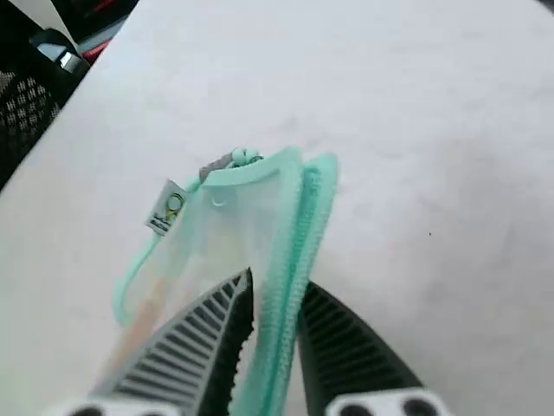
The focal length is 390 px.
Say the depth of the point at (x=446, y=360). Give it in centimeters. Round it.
15
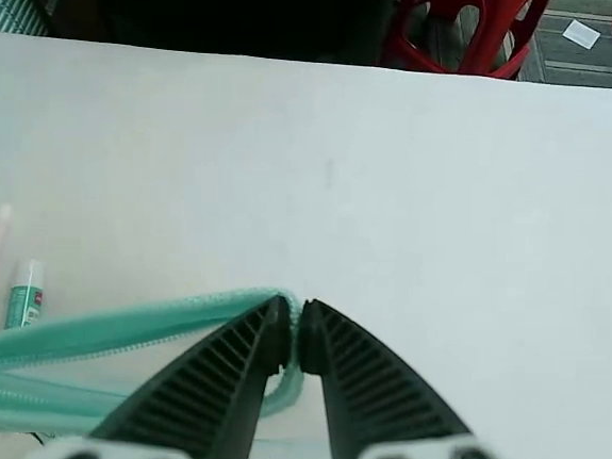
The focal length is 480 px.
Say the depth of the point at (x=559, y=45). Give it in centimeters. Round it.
146
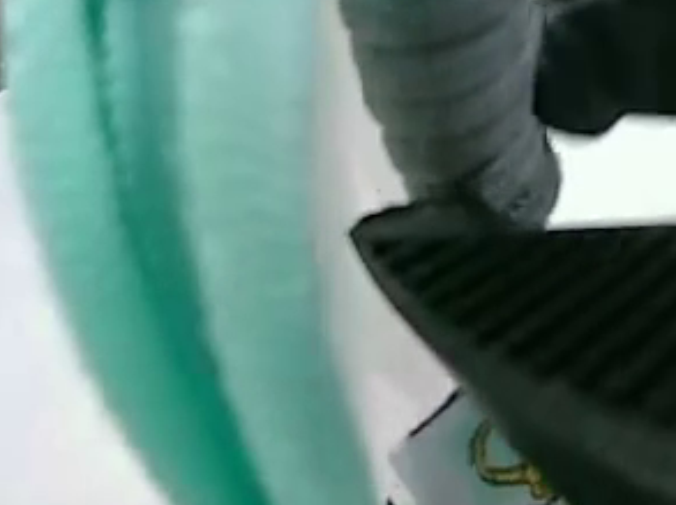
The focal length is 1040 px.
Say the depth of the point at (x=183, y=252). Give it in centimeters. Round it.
8
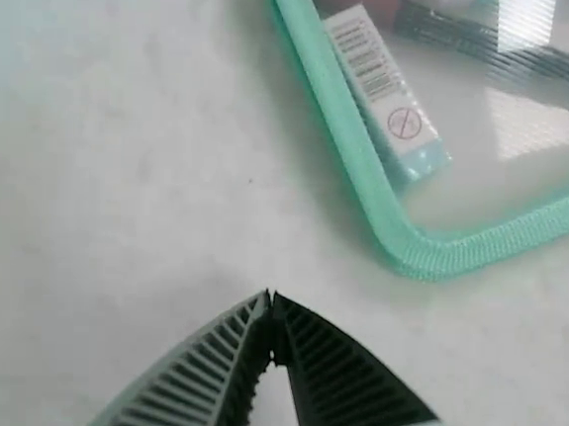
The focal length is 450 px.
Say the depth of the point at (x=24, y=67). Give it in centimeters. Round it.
20
